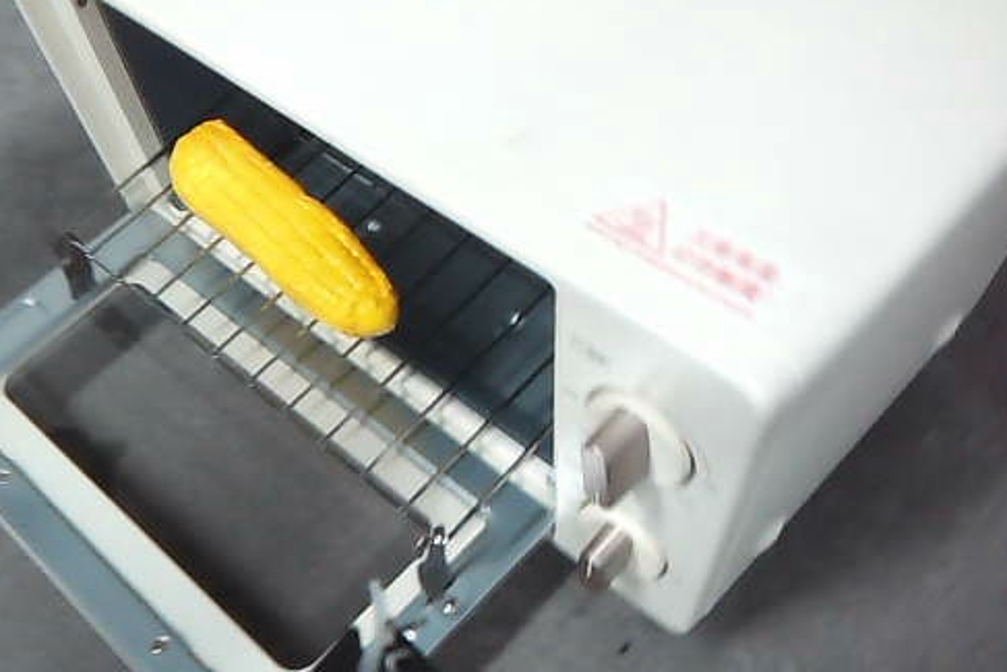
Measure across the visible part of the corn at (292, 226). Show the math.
Physical size ≈ 3.7 cm
Opposite edges: (258, 267), (315, 199)
Apparent size = sqrt((315 - 258)^2 + (267 - 199)^2) = 89 px
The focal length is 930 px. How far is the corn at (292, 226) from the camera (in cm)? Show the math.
Depth = focal length * physical size / apparent size = 930 * 3.7 / 89 = 38.7 cm
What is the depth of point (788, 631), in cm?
38.7
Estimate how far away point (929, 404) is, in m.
0.425
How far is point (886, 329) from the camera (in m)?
0.251
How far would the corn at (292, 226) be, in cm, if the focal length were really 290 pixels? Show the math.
Depth = focal length * physical size / apparent size = 290 * 3.7 / 89 = 12.1 cm
